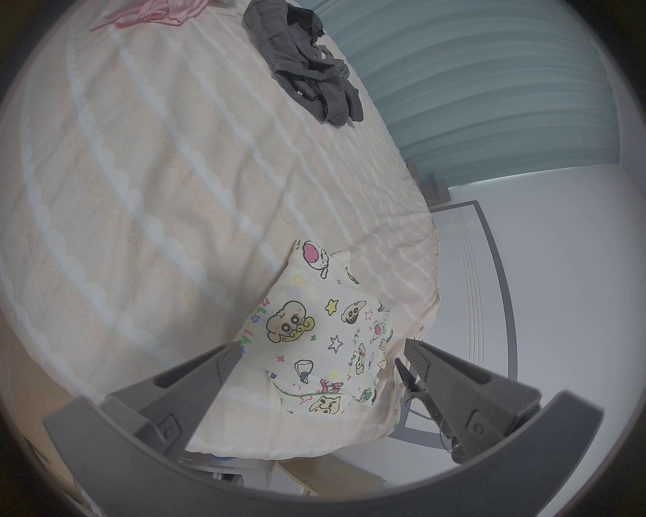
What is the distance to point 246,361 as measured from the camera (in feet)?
0.517

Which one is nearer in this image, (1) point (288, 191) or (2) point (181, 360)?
(2) point (181, 360)

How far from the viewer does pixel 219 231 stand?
0.161m

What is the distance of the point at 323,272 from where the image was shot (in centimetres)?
20.7

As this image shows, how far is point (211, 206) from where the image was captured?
6.12 inches

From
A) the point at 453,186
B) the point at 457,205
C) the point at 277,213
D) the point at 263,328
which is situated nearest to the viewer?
the point at 263,328

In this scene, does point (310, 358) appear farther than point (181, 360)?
Yes

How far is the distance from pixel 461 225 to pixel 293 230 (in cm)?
123.9

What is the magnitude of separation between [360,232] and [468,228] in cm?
103.7

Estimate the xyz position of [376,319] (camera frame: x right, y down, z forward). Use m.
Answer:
(0.101, 0.113, 0.305)

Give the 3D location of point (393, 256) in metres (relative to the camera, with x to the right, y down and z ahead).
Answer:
(0.213, -0.007, 0.497)

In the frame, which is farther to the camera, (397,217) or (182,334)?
(397,217)

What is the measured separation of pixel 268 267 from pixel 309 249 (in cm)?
5.4

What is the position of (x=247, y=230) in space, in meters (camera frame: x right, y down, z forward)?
(-0.083, -0.032, 0.185)

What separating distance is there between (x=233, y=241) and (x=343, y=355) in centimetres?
19.3

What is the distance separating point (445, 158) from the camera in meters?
1.165

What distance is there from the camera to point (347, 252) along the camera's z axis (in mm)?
265

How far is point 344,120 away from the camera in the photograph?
14.58 inches

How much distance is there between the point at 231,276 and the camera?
164 millimetres

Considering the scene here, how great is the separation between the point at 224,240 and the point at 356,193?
0.327 meters

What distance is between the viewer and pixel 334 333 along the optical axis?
0.208 m

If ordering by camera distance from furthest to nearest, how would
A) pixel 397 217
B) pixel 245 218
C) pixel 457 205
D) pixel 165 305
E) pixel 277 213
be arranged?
pixel 457 205
pixel 397 217
pixel 277 213
pixel 245 218
pixel 165 305

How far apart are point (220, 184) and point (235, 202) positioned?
2.6 cm
